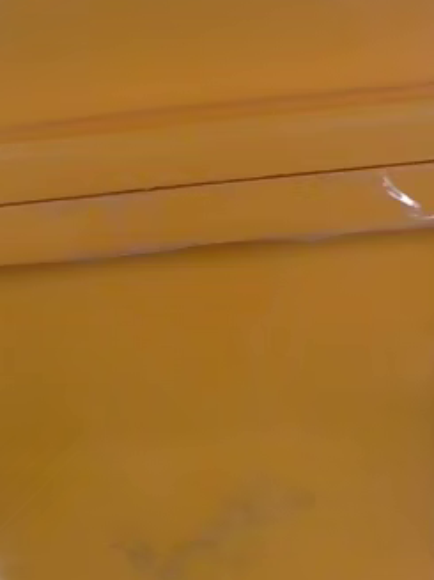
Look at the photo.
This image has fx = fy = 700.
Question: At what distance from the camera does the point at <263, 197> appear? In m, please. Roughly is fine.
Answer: 0.18 m

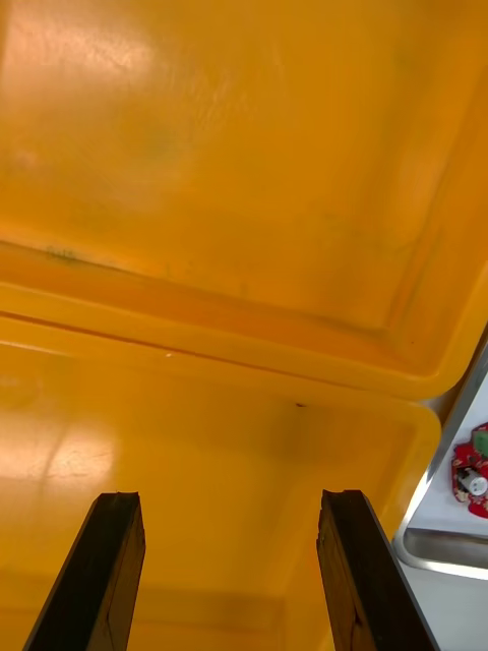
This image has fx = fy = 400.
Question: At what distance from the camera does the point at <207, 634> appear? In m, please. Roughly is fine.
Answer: 0.36 m

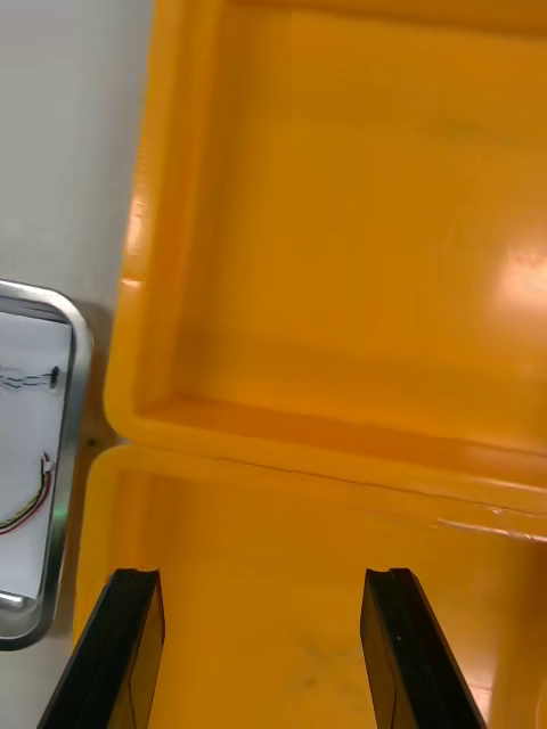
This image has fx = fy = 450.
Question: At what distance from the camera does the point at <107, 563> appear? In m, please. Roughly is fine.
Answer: 0.27 m

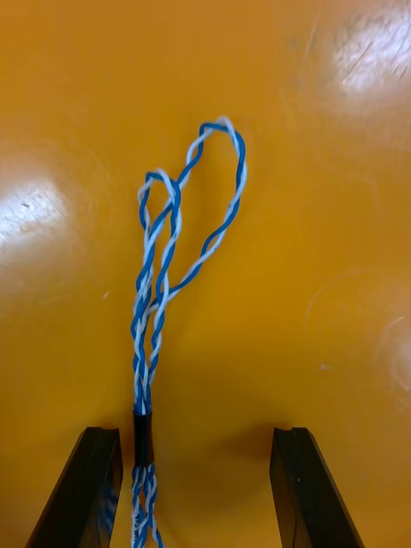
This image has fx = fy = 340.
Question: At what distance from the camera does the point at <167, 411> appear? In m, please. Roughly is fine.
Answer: 0.10 m

